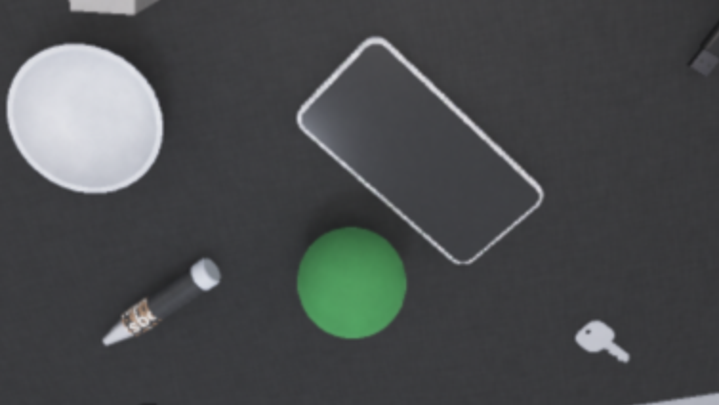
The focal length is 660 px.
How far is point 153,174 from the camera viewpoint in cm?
41.4

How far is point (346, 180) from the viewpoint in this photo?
421mm

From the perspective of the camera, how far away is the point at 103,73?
38.0cm

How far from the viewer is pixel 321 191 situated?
42.3 centimetres

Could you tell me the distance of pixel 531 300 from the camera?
1.521 ft

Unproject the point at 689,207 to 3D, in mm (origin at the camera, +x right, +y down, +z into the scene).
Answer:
(207, 2, 436)

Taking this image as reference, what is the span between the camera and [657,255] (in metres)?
0.451

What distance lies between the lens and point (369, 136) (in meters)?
0.399

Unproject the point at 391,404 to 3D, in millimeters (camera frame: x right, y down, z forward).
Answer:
(22, 146, 499)

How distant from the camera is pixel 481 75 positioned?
1.292ft
